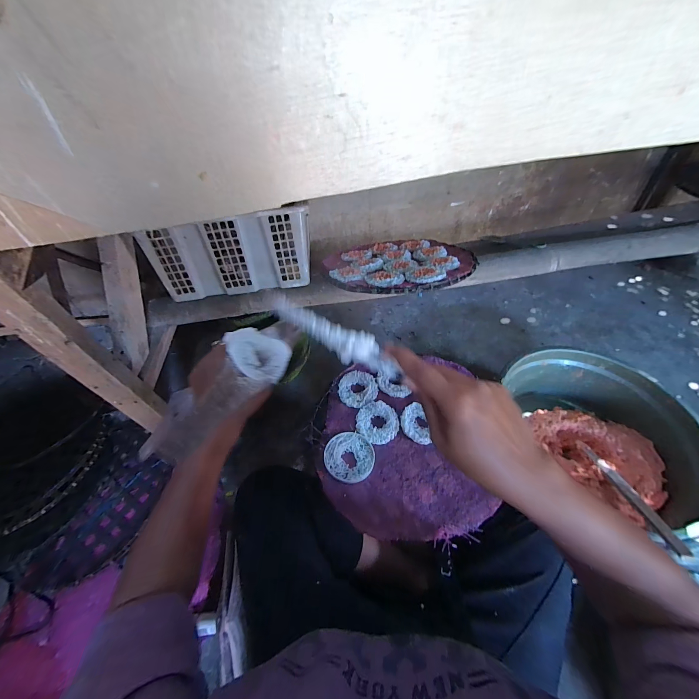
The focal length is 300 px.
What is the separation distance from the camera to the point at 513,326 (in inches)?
42.54

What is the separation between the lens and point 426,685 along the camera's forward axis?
0.827 ft

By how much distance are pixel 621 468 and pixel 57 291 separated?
122.4 centimetres

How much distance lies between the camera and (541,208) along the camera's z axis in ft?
3.734

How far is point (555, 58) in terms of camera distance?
28.2 centimetres

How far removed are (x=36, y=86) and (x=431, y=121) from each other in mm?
347

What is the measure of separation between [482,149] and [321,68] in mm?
186

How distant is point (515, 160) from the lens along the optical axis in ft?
1.134

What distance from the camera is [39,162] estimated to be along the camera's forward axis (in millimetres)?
281

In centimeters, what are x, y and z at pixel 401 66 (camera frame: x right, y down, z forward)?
(4.7, -25.5, 26.8)

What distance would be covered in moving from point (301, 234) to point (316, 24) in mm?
378

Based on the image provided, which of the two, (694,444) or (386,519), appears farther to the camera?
(694,444)

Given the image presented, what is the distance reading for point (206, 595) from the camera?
0.605 meters

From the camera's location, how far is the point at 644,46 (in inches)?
11.09

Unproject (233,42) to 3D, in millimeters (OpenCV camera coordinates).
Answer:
(-95, -251, 243)

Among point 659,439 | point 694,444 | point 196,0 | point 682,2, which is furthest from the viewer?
point 659,439

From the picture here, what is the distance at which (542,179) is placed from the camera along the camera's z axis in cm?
104.2

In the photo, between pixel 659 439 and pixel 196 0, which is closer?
pixel 196 0

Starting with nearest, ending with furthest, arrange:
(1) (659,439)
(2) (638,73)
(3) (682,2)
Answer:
(3) (682,2), (2) (638,73), (1) (659,439)

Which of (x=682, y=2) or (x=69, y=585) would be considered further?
(x=69, y=585)

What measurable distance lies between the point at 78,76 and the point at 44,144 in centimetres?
7.2

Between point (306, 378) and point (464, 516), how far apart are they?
0.650 metres

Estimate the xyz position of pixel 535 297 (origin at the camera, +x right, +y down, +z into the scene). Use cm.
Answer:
(73.8, -20.6, 117.9)
